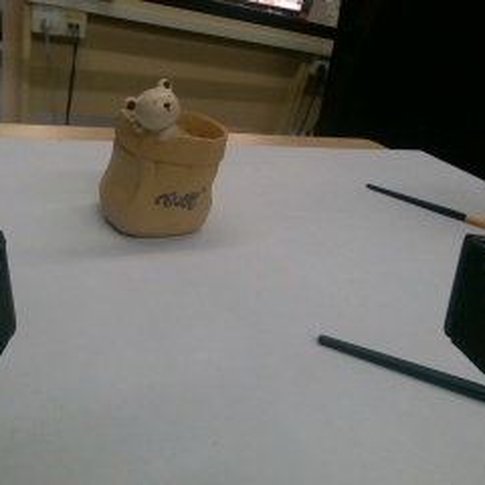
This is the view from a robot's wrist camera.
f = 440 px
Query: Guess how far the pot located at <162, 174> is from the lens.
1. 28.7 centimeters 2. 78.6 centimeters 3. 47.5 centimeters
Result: 1
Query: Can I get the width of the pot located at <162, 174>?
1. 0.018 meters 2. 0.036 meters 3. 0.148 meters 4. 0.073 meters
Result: 4
